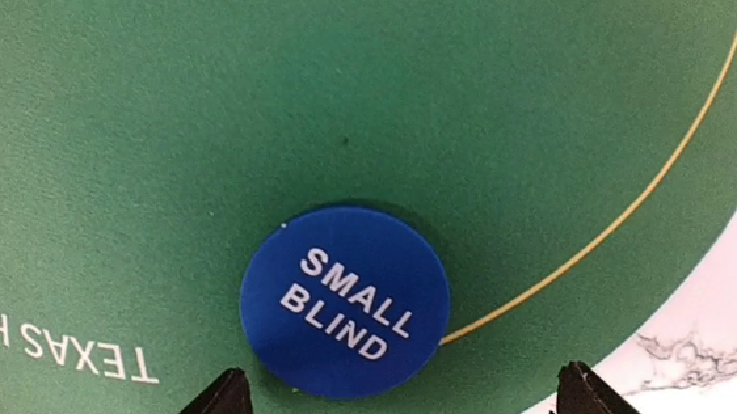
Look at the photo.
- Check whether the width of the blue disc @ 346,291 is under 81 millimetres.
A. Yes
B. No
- A.
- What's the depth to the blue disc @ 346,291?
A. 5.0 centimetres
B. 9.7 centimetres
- B.
